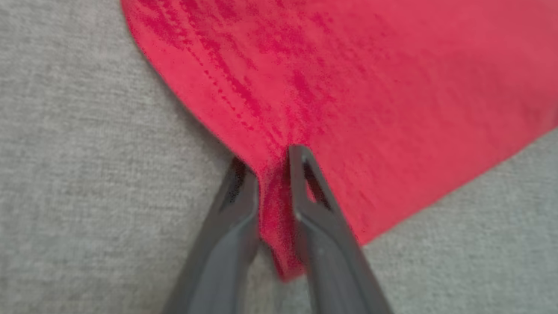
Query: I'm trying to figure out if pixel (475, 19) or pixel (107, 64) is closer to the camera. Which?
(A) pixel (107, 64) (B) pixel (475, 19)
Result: A
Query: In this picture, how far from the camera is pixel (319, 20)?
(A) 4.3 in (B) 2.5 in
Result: A
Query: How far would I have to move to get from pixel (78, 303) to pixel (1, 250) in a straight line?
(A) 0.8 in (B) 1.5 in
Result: A
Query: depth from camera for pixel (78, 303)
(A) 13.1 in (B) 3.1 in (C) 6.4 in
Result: B
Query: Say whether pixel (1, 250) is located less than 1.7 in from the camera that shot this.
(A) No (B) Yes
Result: A
